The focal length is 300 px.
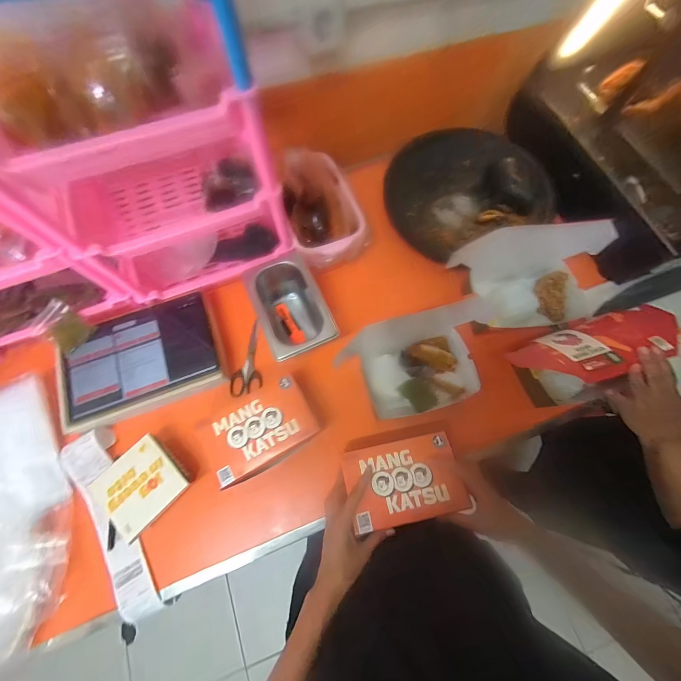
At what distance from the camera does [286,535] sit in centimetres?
46.8

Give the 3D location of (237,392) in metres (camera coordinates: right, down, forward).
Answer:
(-0.191, 0.096, 0.547)

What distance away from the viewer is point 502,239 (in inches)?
20.59

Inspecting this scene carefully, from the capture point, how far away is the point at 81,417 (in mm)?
485

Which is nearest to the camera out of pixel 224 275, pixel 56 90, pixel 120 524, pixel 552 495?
pixel 56 90

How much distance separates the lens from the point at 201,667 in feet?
3.934

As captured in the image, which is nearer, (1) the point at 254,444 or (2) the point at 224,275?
(1) the point at 254,444

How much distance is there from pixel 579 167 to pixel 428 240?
31.8 centimetres

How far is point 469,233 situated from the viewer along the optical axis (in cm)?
61.8

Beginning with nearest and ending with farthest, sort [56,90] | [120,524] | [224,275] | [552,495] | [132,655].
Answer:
1. [56,90]
2. [120,524]
3. [224,275]
4. [552,495]
5. [132,655]

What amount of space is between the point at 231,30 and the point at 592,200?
26.61 inches

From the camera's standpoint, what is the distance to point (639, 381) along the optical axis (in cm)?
42.7

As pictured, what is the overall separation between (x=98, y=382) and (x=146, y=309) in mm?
148

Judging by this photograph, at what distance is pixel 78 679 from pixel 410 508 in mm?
1686

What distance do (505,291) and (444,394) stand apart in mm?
248

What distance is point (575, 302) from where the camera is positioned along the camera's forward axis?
0.580 m

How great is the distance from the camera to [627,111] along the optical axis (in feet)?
1.683

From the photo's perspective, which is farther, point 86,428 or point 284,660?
point 86,428

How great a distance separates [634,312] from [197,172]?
80.2cm

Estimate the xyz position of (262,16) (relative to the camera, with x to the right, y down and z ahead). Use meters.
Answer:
(-0.130, -0.543, 0.496)

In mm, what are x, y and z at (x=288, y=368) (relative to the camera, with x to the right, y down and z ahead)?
(-99, 53, 562)

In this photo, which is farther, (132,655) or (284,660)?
(132,655)

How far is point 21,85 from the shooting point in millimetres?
313
